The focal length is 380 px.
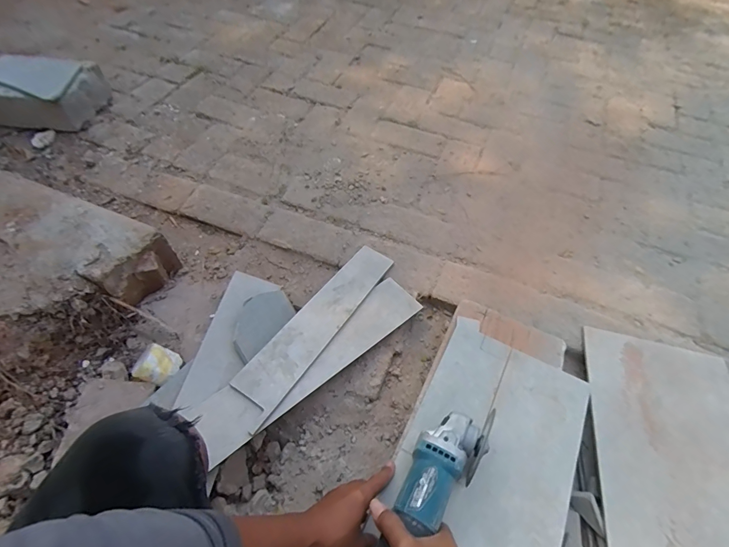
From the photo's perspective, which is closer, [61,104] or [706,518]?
[706,518]

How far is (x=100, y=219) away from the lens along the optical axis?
0.786 metres

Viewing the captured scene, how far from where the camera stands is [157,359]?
0.668 metres

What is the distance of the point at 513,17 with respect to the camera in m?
1.571

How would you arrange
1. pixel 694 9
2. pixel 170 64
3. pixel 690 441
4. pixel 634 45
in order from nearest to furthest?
pixel 690 441, pixel 170 64, pixel 634 45, pixel 694 9

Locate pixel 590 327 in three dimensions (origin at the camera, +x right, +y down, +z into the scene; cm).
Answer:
(45.3, 10.8, 76.1)

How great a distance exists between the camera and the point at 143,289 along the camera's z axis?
2.522 feet

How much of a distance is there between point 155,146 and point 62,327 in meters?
0.629

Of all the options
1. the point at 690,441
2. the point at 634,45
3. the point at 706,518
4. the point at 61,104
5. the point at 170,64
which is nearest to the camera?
the point at 706,518

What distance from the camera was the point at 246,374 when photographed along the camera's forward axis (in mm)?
658

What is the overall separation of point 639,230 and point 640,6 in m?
1.508

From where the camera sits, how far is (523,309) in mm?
787

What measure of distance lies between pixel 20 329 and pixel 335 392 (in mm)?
564

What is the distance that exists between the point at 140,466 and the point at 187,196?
791 mm

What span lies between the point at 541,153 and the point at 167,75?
1.260 meters

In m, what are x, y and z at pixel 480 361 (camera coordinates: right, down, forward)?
(0.194, 0.147, 0.634)

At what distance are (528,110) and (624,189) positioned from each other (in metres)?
0.387

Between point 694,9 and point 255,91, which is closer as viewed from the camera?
point 255,91

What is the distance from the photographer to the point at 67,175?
107.1 centimetres

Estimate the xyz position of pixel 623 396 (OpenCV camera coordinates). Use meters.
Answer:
(0.461, 0.219, 0.676)

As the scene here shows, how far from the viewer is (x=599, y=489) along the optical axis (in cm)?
60.6

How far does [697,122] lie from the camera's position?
119.3 centimetres

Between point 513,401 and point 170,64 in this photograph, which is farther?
point 170,64
